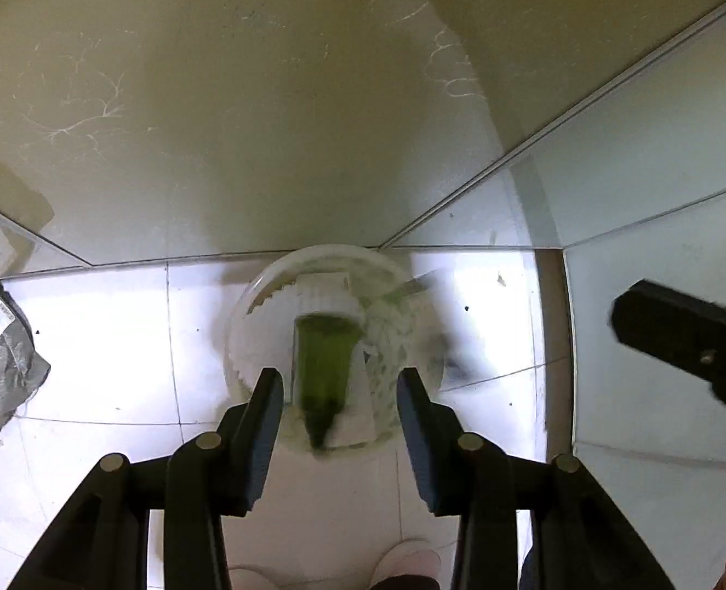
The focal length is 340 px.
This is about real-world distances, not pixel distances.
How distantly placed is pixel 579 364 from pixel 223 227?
1.865ft

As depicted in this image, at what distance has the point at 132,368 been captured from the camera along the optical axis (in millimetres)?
339

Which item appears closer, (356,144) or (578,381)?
(356,144)

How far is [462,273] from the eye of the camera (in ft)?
1.661

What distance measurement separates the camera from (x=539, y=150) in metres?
0.182

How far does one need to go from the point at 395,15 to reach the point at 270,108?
0.069 metres

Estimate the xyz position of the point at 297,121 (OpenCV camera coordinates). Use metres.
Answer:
(-0.030, -0.082, 0.142)

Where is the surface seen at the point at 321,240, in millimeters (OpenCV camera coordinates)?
(-45, -59, 363)

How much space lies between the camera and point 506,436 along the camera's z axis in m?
0.503

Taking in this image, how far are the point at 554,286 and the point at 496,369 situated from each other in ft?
0.682

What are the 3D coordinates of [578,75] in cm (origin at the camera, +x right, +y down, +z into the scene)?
(10.1, -9.9, 10.6)

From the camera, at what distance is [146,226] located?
0.240 meters

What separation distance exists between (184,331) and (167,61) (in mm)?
346

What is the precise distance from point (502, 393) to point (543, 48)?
1.694 feet

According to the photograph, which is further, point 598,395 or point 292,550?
point 598,395

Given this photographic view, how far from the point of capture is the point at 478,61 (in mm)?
106

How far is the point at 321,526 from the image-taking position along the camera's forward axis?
38.4 cm

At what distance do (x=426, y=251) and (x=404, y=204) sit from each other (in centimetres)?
22.2

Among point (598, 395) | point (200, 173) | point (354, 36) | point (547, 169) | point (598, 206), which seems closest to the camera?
point (354, 36)

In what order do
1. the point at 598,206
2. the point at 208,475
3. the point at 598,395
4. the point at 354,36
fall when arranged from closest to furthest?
the point at 208,475 < the point at 354,36 < the point at 598,206 < the point at 598,395

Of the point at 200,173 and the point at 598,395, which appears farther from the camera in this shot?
the point at 598,395

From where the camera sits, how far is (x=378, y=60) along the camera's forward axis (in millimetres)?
106

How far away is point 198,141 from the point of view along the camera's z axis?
14.0cm
